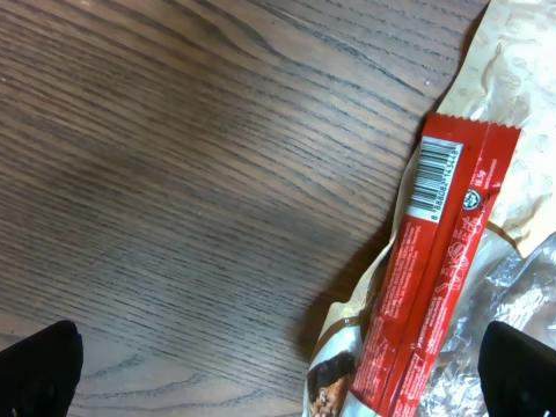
Prompt: After mirroring the image left-to-right, on which side of the gripper, right or left, would the red bar wrapper sit?
1. right
2. left
Response: 2.

Prompt: If the barcode were moved to the opposite side of the gripper, would it then be to the right of the gripper from the camera's view?
1. no
2. yes
Response: 1.

Prompt: If one sentence says the red bar wrapper is not left of centre and another says the red bar wrapper is not right of centre, which sentence is wrong, the second or the first?
1. the first
2. the second
Response: 2.

